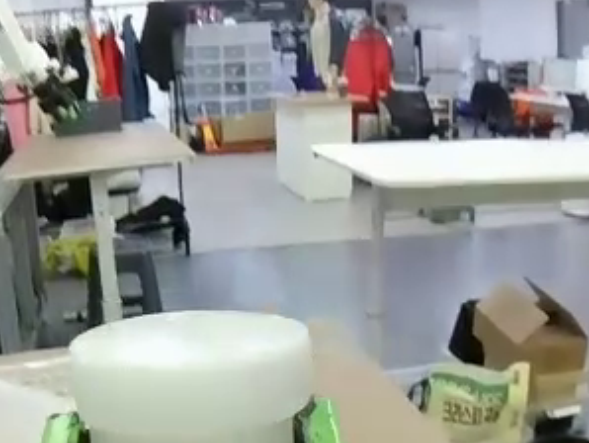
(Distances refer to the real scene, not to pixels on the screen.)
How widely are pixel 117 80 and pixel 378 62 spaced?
3.089 m

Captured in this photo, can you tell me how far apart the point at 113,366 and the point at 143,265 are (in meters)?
2.847

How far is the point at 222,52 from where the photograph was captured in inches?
242.90

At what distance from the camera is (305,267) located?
155.23 inches

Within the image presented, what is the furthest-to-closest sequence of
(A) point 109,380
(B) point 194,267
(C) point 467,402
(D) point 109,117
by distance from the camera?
(B) point 194,267
(D) point 109,117
(C) point 467,402
(A) point 109,380

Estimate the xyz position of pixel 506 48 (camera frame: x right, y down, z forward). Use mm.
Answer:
(2005, -1615, 6381)

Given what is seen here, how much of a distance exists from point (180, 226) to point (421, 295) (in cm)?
147.2

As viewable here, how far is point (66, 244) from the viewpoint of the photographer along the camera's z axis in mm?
3553

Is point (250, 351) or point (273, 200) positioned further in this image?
point (273, 200)

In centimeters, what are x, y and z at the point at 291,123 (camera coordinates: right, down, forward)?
(-1.3, -77.9, 567.6)

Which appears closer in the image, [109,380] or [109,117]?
[109,380]

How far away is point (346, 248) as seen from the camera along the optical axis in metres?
4.333

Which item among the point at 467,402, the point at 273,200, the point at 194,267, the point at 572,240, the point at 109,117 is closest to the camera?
the point at 467,402

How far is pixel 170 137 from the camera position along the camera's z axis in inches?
103.01

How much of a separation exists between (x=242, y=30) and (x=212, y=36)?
0.264 metres

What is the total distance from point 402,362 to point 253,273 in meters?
1.295

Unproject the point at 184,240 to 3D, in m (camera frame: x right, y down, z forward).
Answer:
(-0.633, 0.107, 4.113)

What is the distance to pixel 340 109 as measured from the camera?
220.82 inches

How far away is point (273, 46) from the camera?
6208 millimetres

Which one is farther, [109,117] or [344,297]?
[344,297]

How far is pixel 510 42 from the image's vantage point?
6366 millimetres

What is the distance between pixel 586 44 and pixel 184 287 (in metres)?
4.822

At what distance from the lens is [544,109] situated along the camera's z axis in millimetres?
6221
